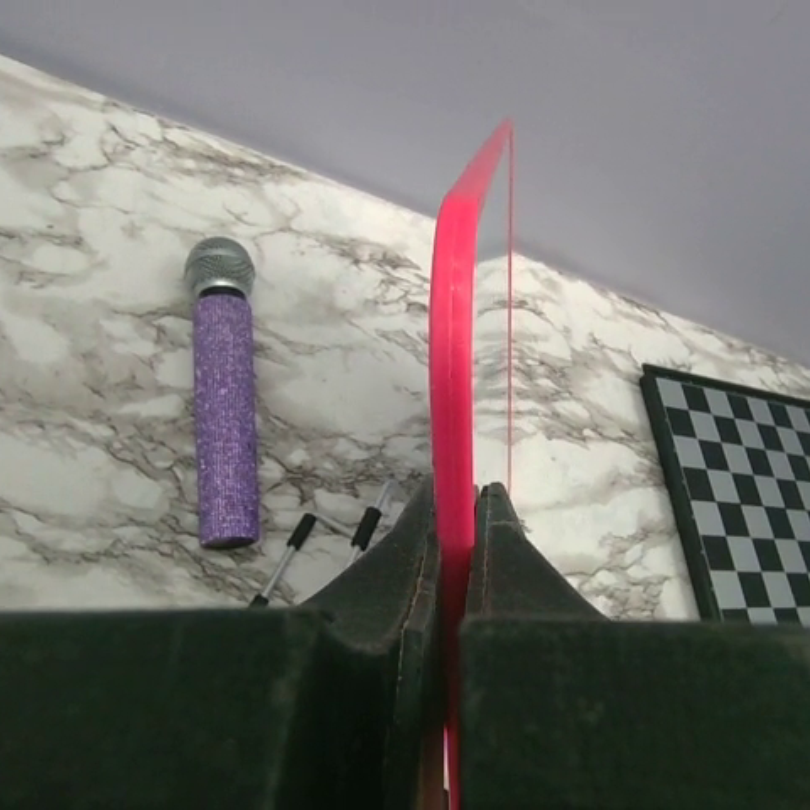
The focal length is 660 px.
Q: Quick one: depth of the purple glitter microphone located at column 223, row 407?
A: 45.0 cm
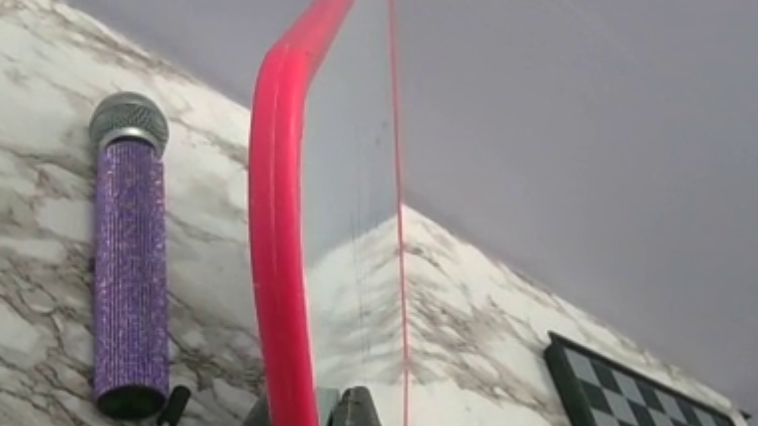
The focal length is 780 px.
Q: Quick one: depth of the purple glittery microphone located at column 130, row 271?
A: 42.2 cm
